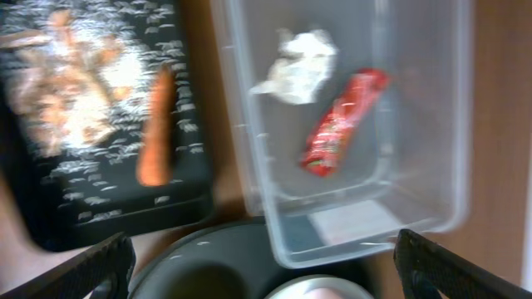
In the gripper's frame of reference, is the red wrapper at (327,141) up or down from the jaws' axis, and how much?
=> 2.2 inches down.
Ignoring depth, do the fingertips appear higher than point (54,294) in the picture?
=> Yes.
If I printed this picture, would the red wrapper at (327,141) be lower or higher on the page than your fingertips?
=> Higher.
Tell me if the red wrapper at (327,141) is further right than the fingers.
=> Yes.
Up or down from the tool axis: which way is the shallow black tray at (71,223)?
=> Down.
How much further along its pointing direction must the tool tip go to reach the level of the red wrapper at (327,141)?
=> 8.4 inches.
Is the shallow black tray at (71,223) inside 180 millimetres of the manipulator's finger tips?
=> No.
